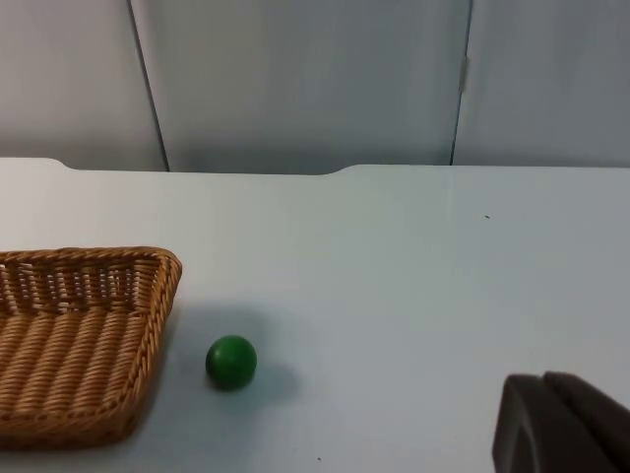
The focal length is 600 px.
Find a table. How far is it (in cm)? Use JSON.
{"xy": [413, 276], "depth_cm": 62.2}
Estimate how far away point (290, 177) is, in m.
0.785
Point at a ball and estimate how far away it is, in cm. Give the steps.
Location: (231, 361)
Endpoints: (231, 335), (231, 391)
Apparent span = 391 - 335 = 56 px
Actual span ≈ 4.7 cm
Depth = focal length · actual span / apparent span = 600 · 4.7 / 56 = 50.4 cm
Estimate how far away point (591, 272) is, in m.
0.616
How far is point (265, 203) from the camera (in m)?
0.740
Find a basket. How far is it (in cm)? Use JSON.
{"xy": [79, 335], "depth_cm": 55.2}
